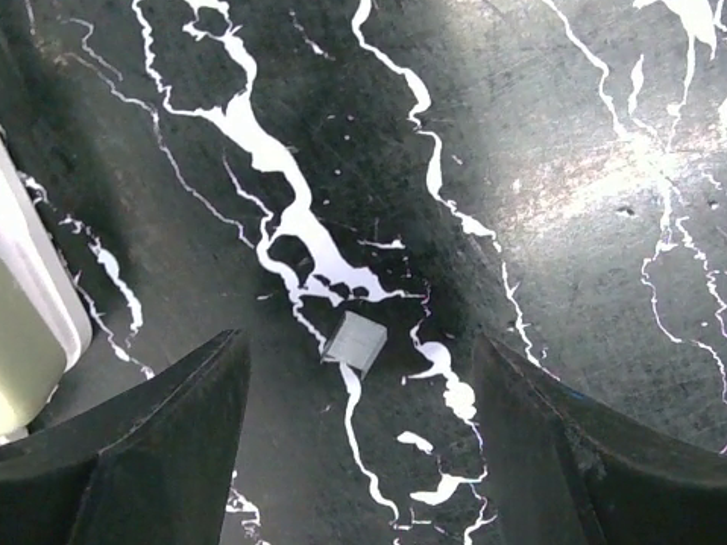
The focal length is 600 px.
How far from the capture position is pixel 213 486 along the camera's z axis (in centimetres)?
11.6

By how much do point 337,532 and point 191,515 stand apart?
10.2cm

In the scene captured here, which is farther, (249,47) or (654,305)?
(654,305)

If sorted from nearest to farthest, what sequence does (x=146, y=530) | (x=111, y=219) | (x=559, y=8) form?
1. (x=146, y=530)
2. (x=559, y=8)
3. (x=111, y=219)

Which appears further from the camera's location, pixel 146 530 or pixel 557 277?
pixel 557 277

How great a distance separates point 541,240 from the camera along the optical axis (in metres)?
0.152

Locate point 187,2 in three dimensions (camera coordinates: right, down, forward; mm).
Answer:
(-39, -60, 131)

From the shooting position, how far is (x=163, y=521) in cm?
8.7

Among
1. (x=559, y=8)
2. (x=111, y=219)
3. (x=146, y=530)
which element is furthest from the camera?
(x=111, y=219)

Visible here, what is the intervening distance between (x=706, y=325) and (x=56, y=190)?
6.86 inches

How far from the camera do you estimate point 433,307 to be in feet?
0.523

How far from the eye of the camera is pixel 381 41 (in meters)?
0.133

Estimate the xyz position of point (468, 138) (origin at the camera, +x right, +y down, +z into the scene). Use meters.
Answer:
(0.025, -0.032, 0.142)

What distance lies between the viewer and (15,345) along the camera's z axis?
0.129 metres

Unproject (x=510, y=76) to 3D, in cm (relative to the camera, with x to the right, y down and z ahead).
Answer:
(3.4, -4.5, 13.6)

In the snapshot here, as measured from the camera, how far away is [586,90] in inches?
5.39

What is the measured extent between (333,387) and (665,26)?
0.122 meters

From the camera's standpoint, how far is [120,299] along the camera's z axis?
0.160m

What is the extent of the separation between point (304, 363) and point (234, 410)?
0.035 metres

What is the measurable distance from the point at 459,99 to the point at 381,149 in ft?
0.070

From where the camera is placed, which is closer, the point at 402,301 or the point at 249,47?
the point at 249,47

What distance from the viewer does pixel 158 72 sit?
137 millimetres

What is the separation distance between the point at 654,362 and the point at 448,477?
6.9 cm
